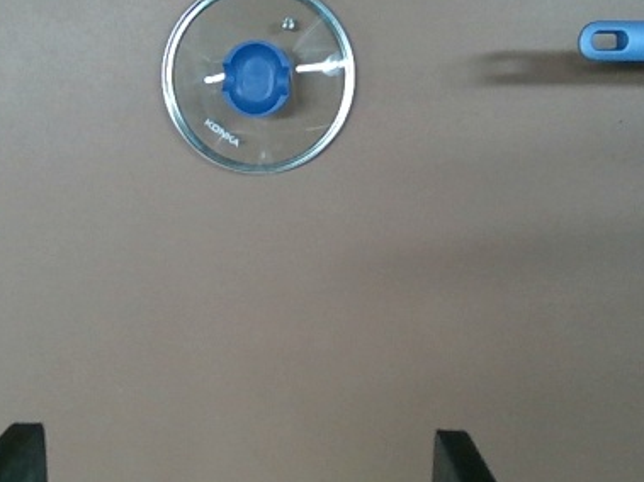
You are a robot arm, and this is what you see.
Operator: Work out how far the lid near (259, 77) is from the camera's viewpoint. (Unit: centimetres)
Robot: 53.2
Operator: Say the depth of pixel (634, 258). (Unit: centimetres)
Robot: 64.9
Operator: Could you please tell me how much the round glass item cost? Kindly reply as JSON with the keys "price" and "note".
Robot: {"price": null, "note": "The price can't be determined from the photo."}
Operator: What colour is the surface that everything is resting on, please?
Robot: Greyish brown.
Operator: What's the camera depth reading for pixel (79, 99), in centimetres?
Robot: 58.4
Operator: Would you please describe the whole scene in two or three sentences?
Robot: A round glass lid with a metal rim and a blue knob lies on a plain, greyish-brown surface near the top of the view. Part of a blue handle-like object with a hole in its end comes in from the upper right, casting a shadow. Two dark gripper tips are visible along the bottom edge, and the rest of the surface is mostly empty.
